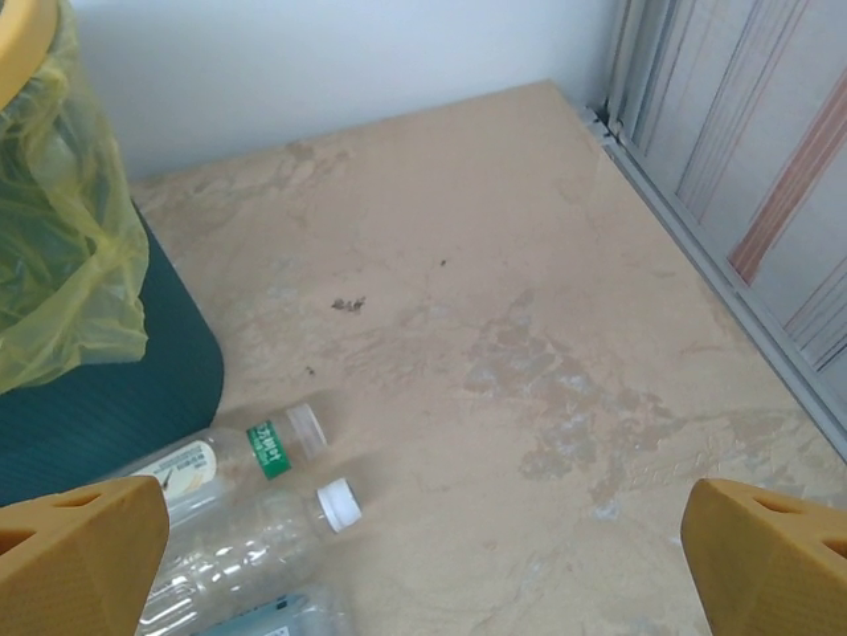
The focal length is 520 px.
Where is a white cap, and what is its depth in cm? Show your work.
Location: (342, 510)
Edges: (328, 484), (349, 525)
Size in pixels = √((349 − 328)² + (525 − 484)²) = 46 px
Real size ≈ 3.0 cm
Distance from the camera = focal length × real size ÷ size in pixels = 520 × 3.0 ÷ 46 = 33.9 cm
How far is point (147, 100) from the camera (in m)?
0.575
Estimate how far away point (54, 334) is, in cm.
22.9
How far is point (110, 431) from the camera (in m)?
0.330
